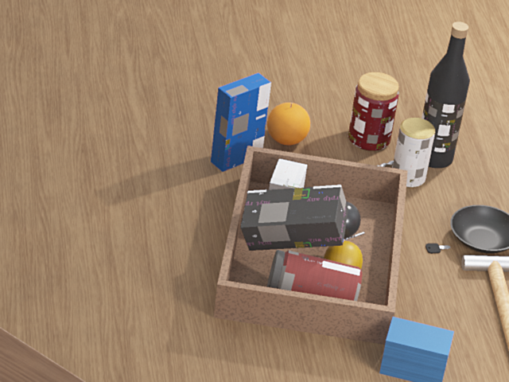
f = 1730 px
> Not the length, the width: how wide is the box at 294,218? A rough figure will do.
0.1 meters
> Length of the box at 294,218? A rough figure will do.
0.2 meters
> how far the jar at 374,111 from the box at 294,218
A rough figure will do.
0.4 meters
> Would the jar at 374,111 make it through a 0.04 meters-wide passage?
no
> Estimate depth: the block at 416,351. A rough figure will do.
2.8 meters
